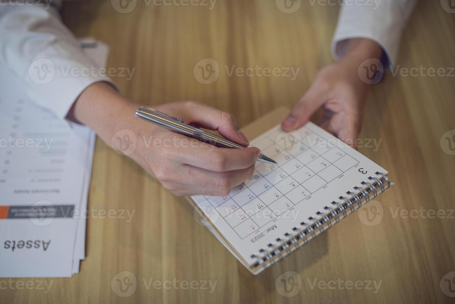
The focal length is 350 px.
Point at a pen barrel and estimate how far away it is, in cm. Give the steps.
Position in the image: (165, 122)
Edge pixels: (136, 111), (193, 133)
Size in the image = √((193 − 136)² + (133 − 111)²) = 61 px
True size ≈ 5.2 cm
Depth = focal length × true size ÷ size in the image = 350 × 5.2 ÷ 61 = 29.8 cm
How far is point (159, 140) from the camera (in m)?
0.30
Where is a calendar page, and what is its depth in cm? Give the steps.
Position in the image: (287, 188)
Edge pixels: (212, 230), (351, 148)
Size in the image = √((351 − 212)² + (230 − 148)²) = 161 px
True size ≈ 14.5 cm
Depth = focal length × true size ÷ size in the image = 350 × 14.5 ÷ 161 = 31.5 cm
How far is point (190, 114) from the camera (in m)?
0.32
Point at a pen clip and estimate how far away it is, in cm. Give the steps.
Position in the image: (163, 114)
Edge pixels: (142, 106), (183, 121)
Size in the image = √((183 − 142)² + (121 − 106)²) = 44 px
True size ≈ 3.7 cm
Depth = focal length × true size ÷ size in the image = 350 × 3.7 ÷ 44 = 29.4 cm
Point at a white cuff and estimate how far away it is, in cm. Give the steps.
Position in the image: (62, 76)
Edge pixels: (27, 91), (93, 63)
Size in the image = √((93 − 27)² + (91 − 63)²) = 72 px
True size ≈ 7.8 cm
Depth = focal length × true size ÷ size in the image = 350 × 7.8 ÷ 72 = 37.9 cm
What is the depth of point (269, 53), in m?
0.47
